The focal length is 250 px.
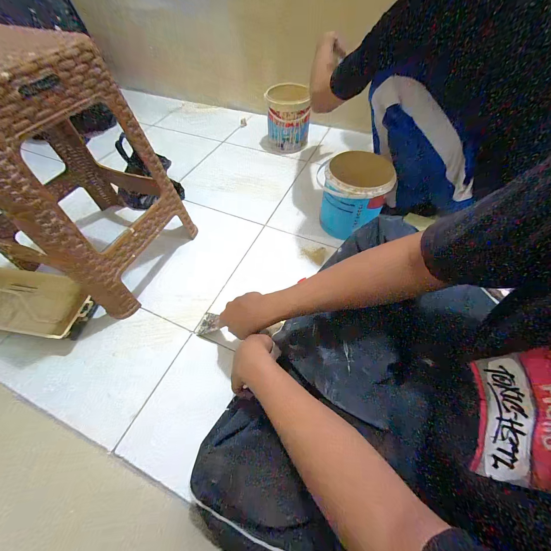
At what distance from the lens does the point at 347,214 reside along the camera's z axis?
699 mm

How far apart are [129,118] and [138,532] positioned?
70.5 centimetres

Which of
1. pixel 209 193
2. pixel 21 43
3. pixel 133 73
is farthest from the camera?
pixel 133 73

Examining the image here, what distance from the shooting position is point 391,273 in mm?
372

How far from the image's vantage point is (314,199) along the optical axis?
0.886 meters

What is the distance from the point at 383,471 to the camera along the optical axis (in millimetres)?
276

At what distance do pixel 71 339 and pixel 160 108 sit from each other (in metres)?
1.178

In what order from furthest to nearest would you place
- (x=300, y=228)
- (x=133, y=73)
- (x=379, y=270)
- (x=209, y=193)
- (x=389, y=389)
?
(x=133, y=73) → (x=209, y=193) → (x=300, y=228) → (x=379, y=270) → (x=389, y=389)

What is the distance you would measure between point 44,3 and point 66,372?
4.310 feet

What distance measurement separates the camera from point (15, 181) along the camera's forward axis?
0.372 meters

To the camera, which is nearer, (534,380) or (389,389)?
(534,380)

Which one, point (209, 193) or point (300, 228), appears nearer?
point (300, 228)

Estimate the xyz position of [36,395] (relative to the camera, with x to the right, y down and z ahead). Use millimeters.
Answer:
(-501, 251, 525)

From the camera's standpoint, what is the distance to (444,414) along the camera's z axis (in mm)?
287

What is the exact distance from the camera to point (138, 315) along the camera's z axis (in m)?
0.628

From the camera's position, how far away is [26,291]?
0.647 meters

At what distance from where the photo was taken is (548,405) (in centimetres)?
21.8

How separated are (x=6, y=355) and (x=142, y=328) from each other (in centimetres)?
28.4

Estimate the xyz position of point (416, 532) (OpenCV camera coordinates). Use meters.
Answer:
(0.130, 0.237, 0.230)

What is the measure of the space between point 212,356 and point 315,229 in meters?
0.490

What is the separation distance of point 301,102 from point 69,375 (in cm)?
107.2

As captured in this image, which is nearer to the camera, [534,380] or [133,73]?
[534,380]

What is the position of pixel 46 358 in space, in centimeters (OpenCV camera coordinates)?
(-51.5, 18.7, 56.3)
